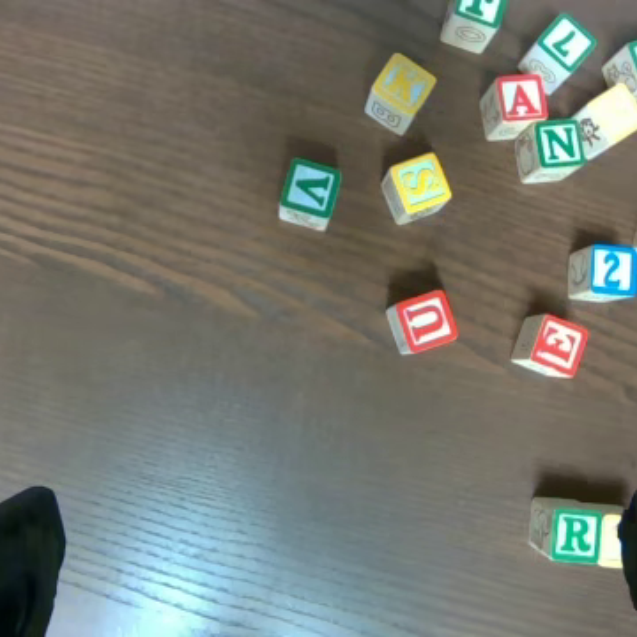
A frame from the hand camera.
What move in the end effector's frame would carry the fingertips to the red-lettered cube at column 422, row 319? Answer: 4.9 cm right, 7.4 cm down, 22.7 cm forward
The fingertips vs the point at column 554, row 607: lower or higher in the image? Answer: higher
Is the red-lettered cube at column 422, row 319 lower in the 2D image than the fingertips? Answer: no
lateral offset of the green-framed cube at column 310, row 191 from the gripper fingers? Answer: 1.5 cm left
